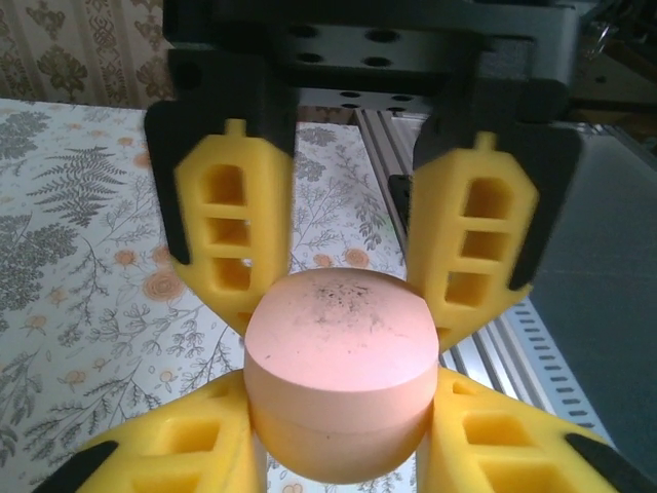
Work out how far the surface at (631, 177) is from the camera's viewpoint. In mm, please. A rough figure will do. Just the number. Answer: 706
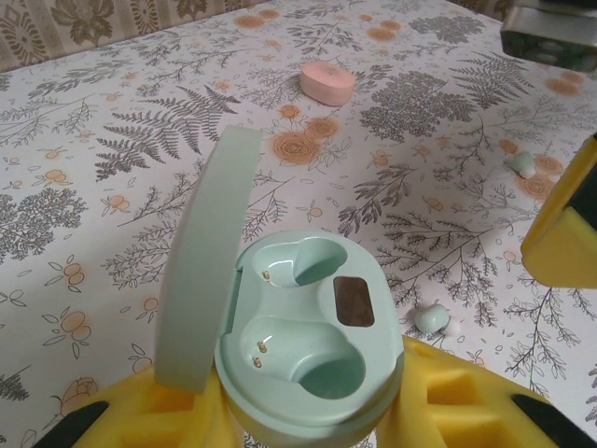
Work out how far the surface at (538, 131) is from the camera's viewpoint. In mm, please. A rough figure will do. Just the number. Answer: 382
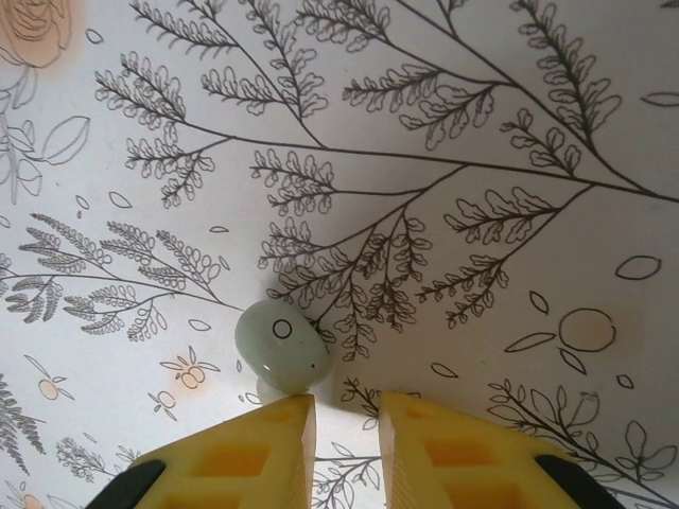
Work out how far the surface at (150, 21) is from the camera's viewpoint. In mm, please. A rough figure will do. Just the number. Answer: 86
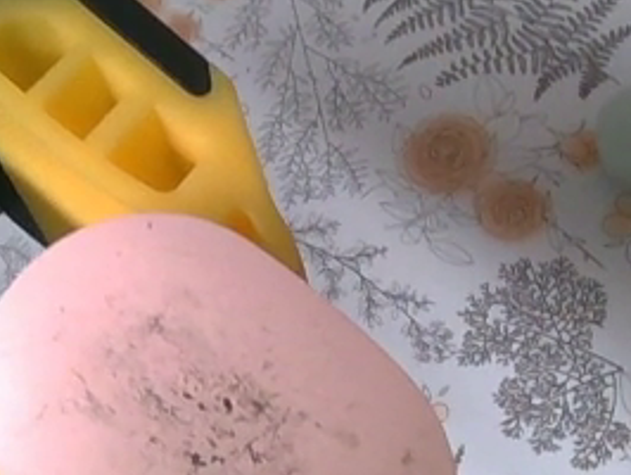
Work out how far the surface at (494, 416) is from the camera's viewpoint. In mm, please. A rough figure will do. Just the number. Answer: 349
